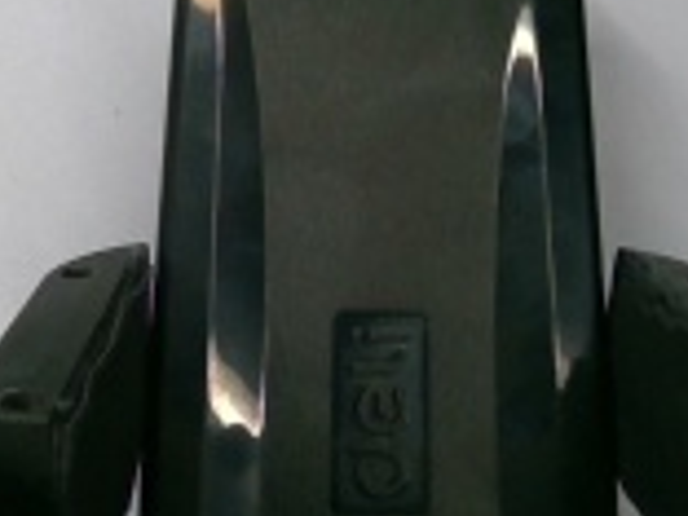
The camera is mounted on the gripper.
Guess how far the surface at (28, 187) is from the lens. 13.8 centimeters
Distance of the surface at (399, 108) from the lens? 8.5 centimeters
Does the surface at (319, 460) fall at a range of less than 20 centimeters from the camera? yes
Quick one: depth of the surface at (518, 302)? 8.3 centimeters
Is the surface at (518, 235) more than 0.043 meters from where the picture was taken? yes
